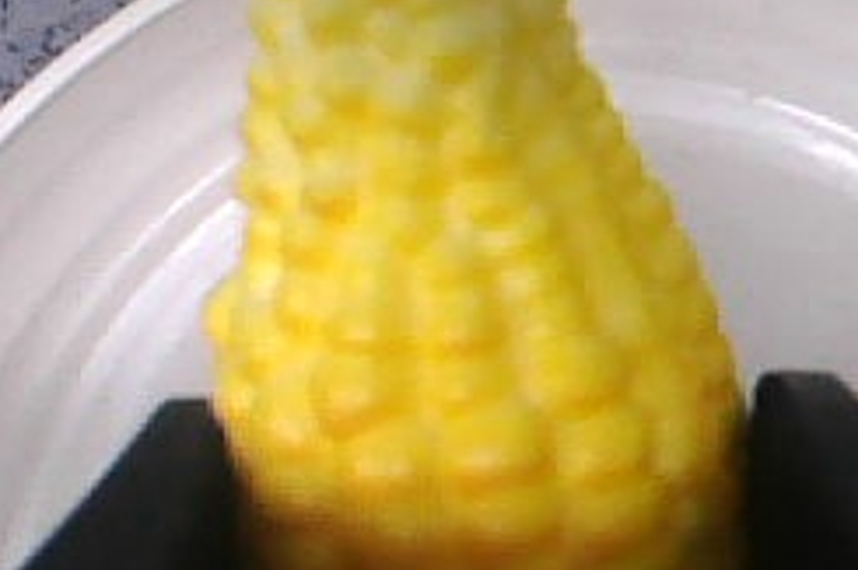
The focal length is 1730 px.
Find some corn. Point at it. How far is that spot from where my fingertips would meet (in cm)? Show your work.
Where the fingertips would meet: pixel (492, 499), depth ~ 12.0 cm
Corn: pixel (478, 386), depth ~ 10.3 cm
Ahead = object depth - fingertip depth = 10.3 - 12.0 = -1.7 cm
Right of the fingertips ~ -0.1 cm
Down from the fingertips ~ -1.1 cm
Distance = sqrt(ahead**2 + right**2 + down**2) = sqrt((-1.7)**2 + (-0.1)**2 + (-1.1)**2) = 2.0 cm
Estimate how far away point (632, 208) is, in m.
0.111
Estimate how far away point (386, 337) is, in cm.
10.3
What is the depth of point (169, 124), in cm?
21.7
